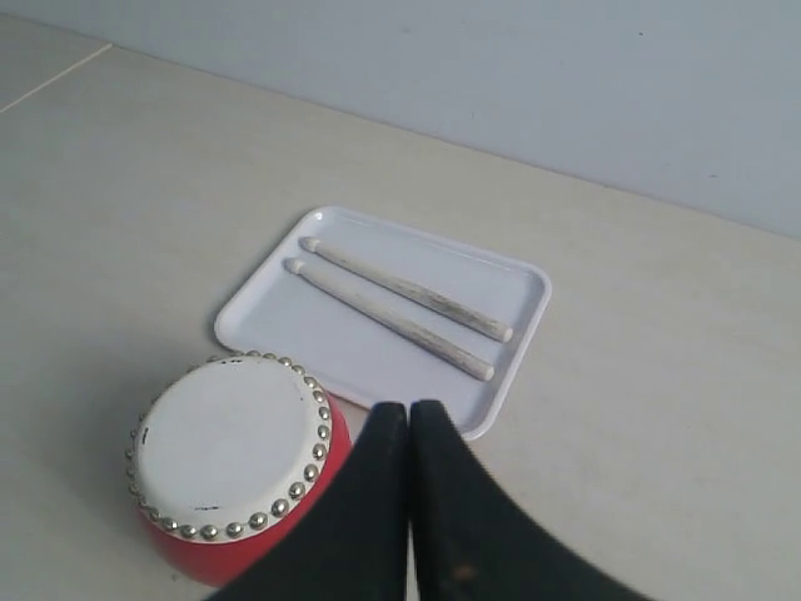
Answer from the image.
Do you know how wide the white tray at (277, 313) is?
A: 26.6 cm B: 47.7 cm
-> A
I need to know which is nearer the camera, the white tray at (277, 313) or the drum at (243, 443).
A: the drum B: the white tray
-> A
